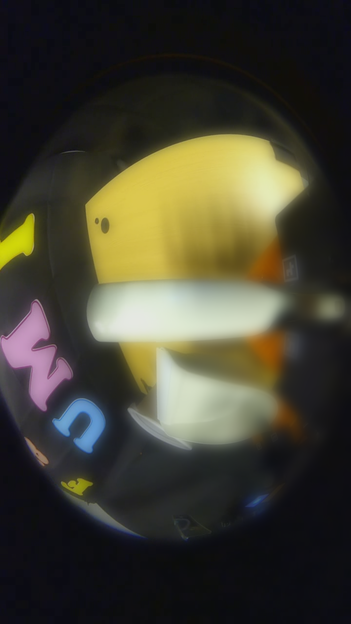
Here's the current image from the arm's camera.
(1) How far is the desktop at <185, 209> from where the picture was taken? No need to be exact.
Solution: 29cm
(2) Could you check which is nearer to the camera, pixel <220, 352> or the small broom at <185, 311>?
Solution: The small broom at <185, 311>
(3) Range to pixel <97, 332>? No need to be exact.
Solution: 9cm
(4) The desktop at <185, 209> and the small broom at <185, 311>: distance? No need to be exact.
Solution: 30cm
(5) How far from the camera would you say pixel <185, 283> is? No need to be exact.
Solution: 10cm
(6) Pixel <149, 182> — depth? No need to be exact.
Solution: 29cm
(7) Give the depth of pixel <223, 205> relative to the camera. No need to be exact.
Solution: 25cm
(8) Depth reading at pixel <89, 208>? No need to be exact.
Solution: 44cm
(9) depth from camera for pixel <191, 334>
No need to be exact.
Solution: 10cm
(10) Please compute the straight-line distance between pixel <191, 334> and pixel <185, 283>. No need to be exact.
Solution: 3cm
